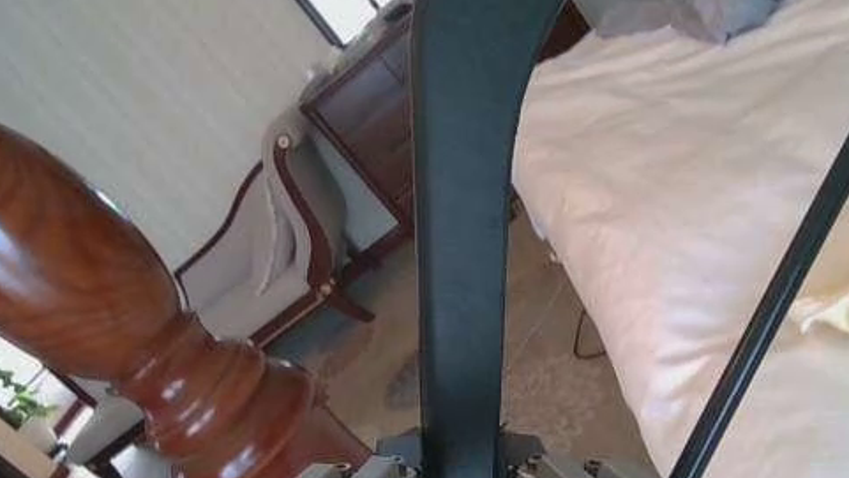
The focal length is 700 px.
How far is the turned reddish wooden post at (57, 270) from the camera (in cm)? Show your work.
Actual span ≈ 7.2 cm
Opposite edges: (2, 334), (112, 208)
Apparent span = √((112 − 2)² + (334 − 208)²) = 167 px
Distance = focal length × actual span / apparent span = 700 × 7.2 / 167 = 30.2 cm
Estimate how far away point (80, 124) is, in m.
3.430
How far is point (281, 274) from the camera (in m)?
3.004
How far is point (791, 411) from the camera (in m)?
0.397
